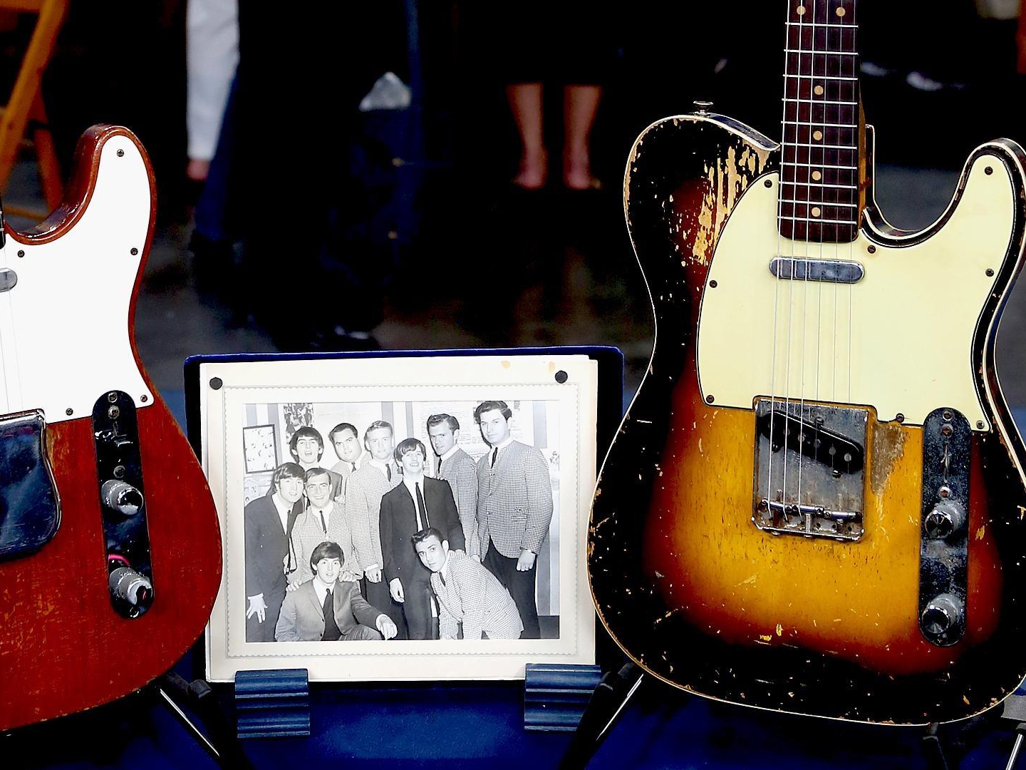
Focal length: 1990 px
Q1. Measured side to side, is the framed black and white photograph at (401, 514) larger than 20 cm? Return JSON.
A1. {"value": true}

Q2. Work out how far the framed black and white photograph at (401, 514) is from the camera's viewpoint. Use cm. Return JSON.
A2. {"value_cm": 143}

